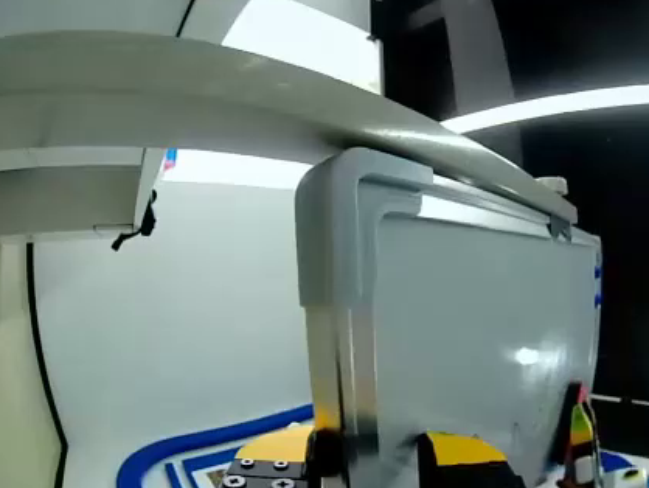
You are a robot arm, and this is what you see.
* **the whiteboard at (474, 372) → the point at (407, 90) length:** 298.0 cm.
* **estimated depth of the whiteboard at (474, 372):** 13.5 cm.
* **the point at (247, 401) depth estimate:** 171.3 cm.
